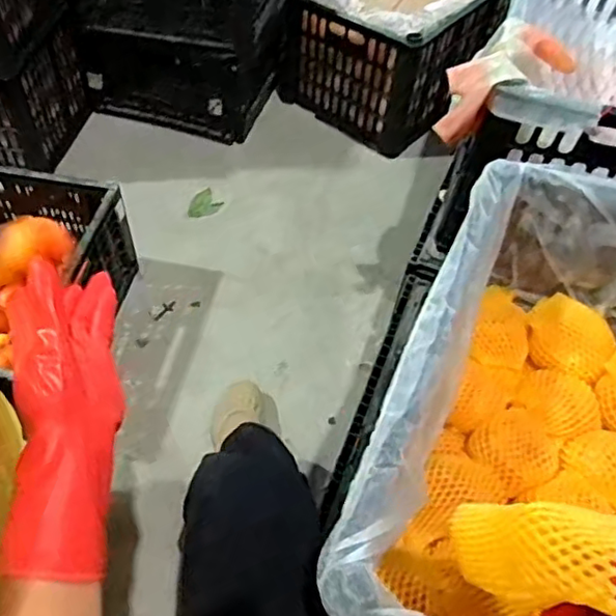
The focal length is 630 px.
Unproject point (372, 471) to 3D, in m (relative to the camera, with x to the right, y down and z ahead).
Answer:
(0.045, 0.126, 0.508)

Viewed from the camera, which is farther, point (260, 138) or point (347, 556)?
point (260, 138)

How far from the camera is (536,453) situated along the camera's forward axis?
2.350 ft

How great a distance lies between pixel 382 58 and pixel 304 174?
0.961 ft

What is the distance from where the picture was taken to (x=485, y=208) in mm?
681

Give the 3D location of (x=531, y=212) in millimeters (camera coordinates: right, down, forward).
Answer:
(236, -106, 743)

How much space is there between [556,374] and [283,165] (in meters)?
0.89

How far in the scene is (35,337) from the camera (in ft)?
1.26

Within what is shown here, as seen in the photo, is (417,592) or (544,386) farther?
(544,386)

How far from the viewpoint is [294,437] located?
1.07 metres

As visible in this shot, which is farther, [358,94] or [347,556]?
[358,94]

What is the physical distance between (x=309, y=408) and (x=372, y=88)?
0.74 metres

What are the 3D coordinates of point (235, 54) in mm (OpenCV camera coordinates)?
(-163, -542, 1340)

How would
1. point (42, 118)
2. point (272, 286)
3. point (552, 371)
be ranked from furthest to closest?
point (42, 118) > point (272, 286) > point (552, 371)

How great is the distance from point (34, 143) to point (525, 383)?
1.16 meters

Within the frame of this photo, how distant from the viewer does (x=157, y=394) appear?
112.4 centimetres

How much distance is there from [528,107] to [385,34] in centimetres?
60.4

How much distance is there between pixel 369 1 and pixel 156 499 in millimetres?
1120

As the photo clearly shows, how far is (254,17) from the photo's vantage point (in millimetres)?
1285

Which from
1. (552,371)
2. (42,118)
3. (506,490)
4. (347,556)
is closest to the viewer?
(347,556)

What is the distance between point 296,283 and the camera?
125.9cm

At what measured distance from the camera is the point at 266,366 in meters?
1.16

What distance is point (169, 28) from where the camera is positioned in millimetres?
1300
